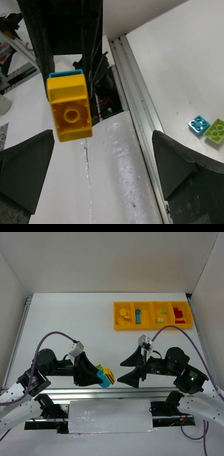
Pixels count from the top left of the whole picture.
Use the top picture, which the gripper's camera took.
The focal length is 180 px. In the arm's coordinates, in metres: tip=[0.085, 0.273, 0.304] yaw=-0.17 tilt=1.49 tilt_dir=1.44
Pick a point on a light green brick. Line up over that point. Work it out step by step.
Light green brick: at (218, 129)
Going straight down, the gripper lands at: (172, 195)
Error right in the picture ≈ 0.115 m
Error up in the picture ≈ 0.107 m
Picture right, in the arm's axes = (cos(yaw), sin(yaw)) = (cos(-0.17), sin(-0.17)) = (0.986, -0.169)
Picture up, in the arm's axes = (-sin(yaw), cos(yaw)) = (0.169, 0.986)
Move = error right * picture right + error up * picture up = 0.115 * (0.986, -0.169) + 0.107 * (0.169, 0.986) = (0.131, 0.086) m
New position = tip + move = (0.085, 0.273) + (0.131, 0.086) = (0.216, 0.359) m
Length of the move = sqrt(0.131^2 + 0.086^2) = 0.157 m
Lined up to begin with (within 0.02 m)? 0.157 >= 0.02, so no
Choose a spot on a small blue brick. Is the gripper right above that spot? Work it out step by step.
Small blue brick: at (199, 125)
Going straight down, the gripper lands at: (172, 195)
Error right in the picture ≈ 0.085 m
Error up in the picture ≈ 0.128 m
Picture right, in the arm's axes = (cos(yaw), sin(yaw)) = (cos(-0.17), sin(-0.17)) = (0.986, -0.169)
Picture up, in the arm's axes = (-sin(yaw), cos(yaw)) = (0.169, 0.986)
Move = error right * picture right + error up * picture up = 0.085 * (0.986, -0.169) + 0.128 * (0.169, 0.986) = (0.105, 0.112) m
New position = tip + move = (0.085, 0.273) + (0.105, 0.112) = (0.190, 0.385) m
Length of the move = sqrt(0.105^2 + 0.112^2) = 0.154 m
Lined up (within 0.02 m)? 0.154 >= 0.02, so no
